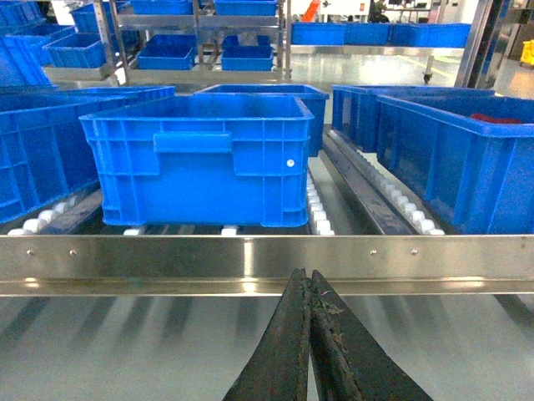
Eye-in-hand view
Could you estimate how far the large blue crate at pixel (x=198, y=159) is from the fingertips of the gripper? Use inches. Reply in plain English. The large blue crate at pixel (x=198, y=159) is located 15 inches from the end effector's fingertips.
